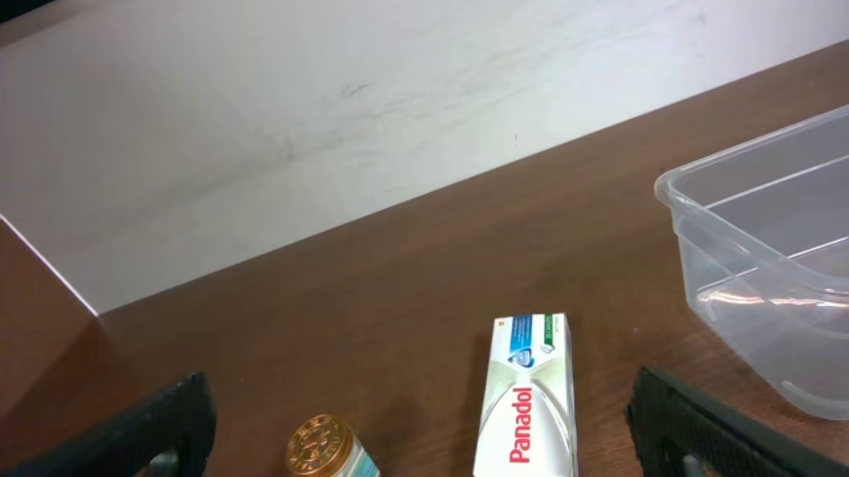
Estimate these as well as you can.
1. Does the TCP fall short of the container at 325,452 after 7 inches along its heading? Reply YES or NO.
NO.
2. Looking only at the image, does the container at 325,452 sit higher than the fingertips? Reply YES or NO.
NO.
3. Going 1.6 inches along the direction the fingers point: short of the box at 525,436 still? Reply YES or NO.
YES.
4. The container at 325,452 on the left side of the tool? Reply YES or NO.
YES.
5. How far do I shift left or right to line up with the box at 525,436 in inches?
right by 2.2
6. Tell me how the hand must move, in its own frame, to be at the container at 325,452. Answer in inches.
left by 2.1, down by 5.2, forward by 3.3
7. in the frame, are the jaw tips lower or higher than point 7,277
Lower.
